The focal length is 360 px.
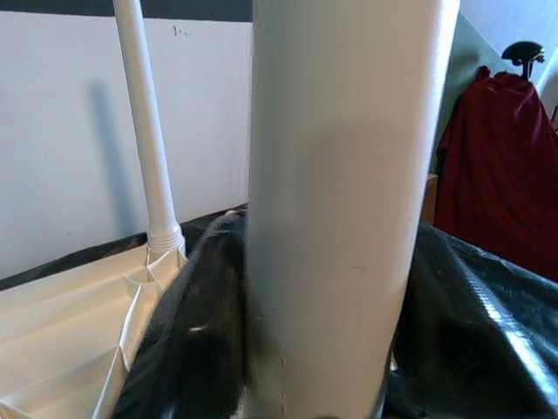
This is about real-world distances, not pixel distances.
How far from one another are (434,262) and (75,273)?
583 millimetres

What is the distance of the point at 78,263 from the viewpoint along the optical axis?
536 millimetres

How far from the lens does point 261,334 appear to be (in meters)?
0.067

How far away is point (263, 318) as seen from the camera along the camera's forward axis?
0.066 metres

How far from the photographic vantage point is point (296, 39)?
0.179 feet

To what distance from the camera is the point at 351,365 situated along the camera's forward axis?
65 mm

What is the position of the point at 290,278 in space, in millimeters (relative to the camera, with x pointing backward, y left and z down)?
(-60, -1, 11)

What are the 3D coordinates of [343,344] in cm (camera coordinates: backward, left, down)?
(-6.3, -1.1, 2.4)

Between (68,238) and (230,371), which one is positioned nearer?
(230,371)

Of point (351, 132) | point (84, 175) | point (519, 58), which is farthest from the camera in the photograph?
point (519, 58)

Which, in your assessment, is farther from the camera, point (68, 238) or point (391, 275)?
point (68, 238)

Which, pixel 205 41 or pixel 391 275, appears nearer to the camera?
pixel 391 275

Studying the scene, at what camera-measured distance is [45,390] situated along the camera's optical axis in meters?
0.385

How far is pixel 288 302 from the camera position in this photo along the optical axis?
0.062 metres

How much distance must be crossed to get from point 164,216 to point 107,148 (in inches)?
6.76

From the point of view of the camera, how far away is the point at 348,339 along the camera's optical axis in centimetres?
6.2

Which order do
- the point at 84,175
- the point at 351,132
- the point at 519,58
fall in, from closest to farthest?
the point at 351,132
the point at 84,175
the point at 519,58

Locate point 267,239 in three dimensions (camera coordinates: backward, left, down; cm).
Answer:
(-6.2, 0.3, 0.5)

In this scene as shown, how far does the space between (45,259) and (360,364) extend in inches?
22.62

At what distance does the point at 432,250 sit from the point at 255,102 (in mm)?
43

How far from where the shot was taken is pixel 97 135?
518mm

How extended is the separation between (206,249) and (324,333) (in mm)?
28

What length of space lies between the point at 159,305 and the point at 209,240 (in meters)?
0.016
